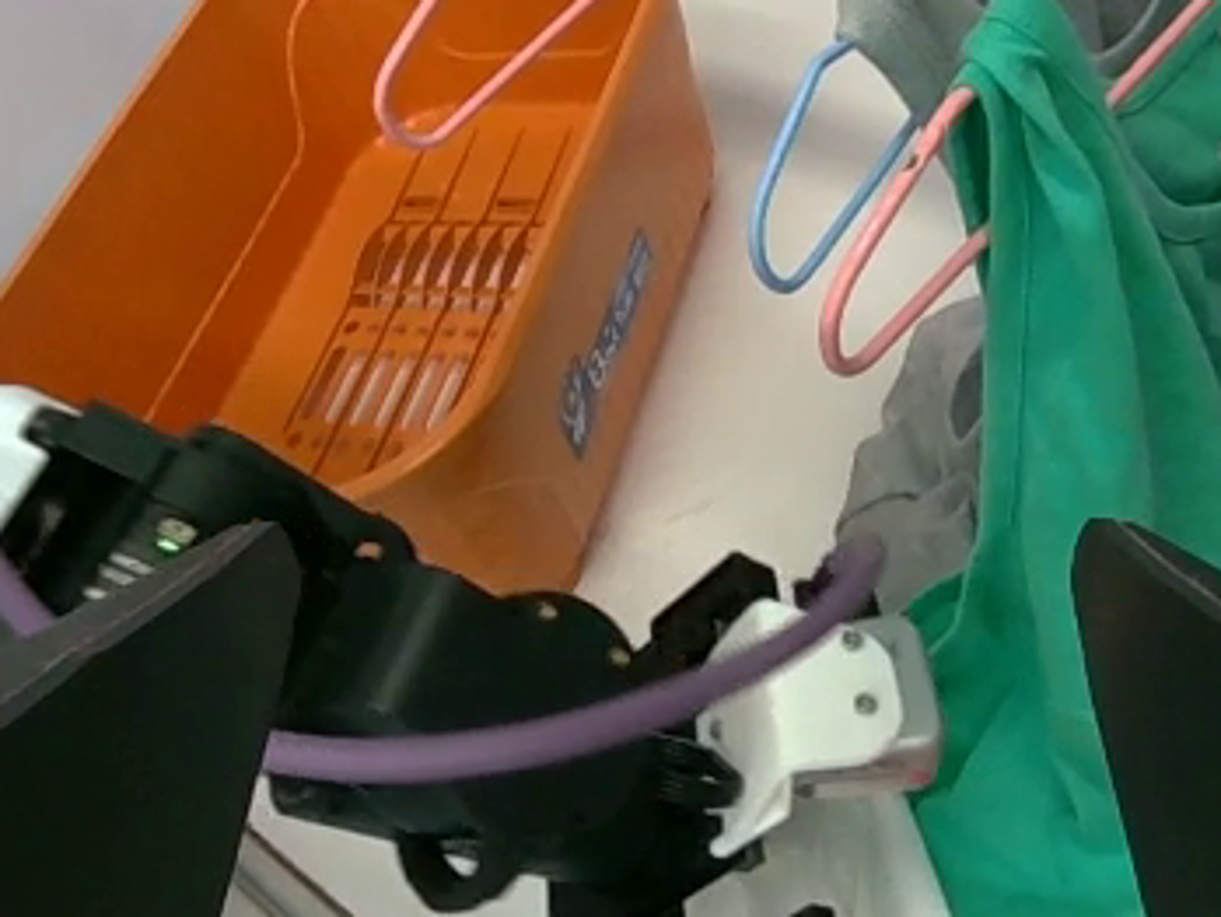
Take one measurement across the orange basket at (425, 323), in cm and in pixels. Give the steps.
True size: about 29.3 cm
Edge pixels: (149, 84), (673, 301)
Apparent size = sqrt((673 - 149)^2 + (301 - 84)^2) = 567 px
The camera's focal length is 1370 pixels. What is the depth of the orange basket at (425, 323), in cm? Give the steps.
Distance = focal length * true size / apparent size = 1370 * 29.3 / 567 = 70.8 cm
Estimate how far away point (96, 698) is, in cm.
10.2
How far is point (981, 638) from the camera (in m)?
0.457
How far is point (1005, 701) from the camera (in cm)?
48.6
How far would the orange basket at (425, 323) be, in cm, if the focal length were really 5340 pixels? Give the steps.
Distance = focal length * true size / apparent size = 5340 * 29.3 / 567 = 275.9 cm
